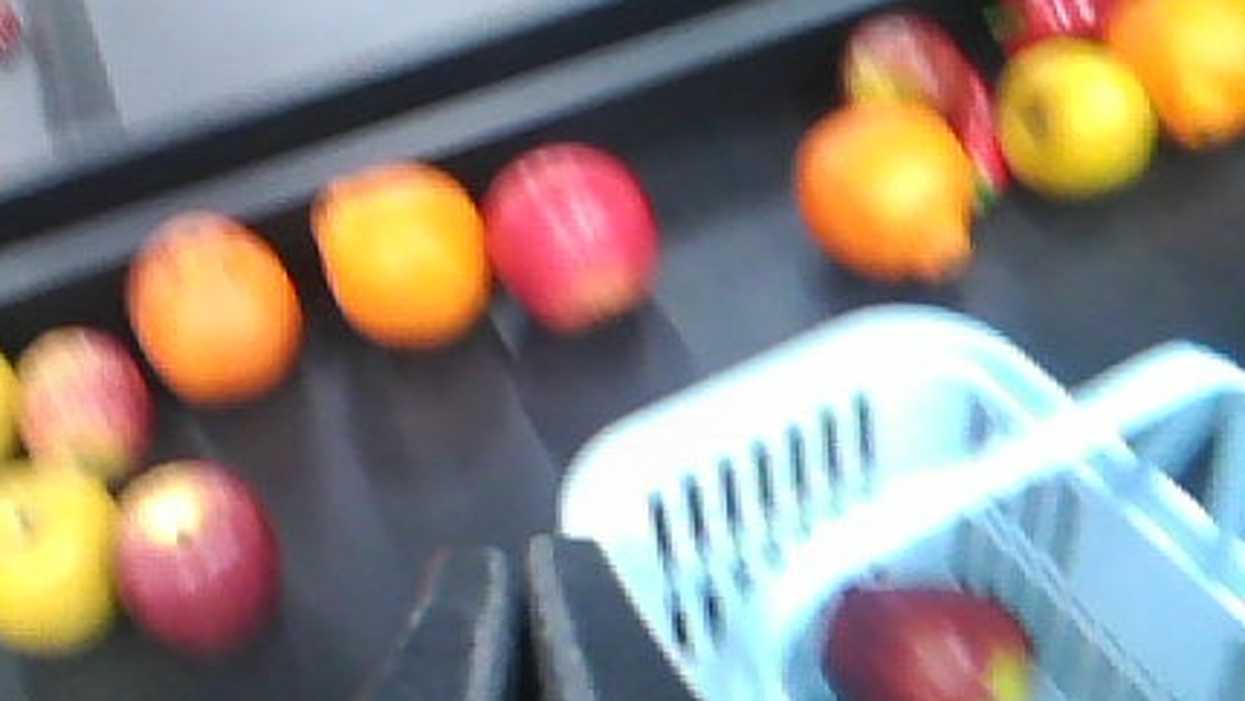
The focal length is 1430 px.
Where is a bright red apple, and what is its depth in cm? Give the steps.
Location: (568, 218)
Edges: (492, 262), (649, 209)
Apparent size = √((649 - 492)² + (262 - 209)²) = 166 px
Actual size ≈ 9.2 cm
Depth = focal length × actual size / apparent size = 1430 × 9.2 / 166 = 79.3 cm
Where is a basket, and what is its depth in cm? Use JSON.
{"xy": [899, 444], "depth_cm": 60.7}
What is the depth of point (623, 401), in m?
0.781
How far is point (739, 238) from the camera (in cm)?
86.9
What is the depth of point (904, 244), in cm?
77.6
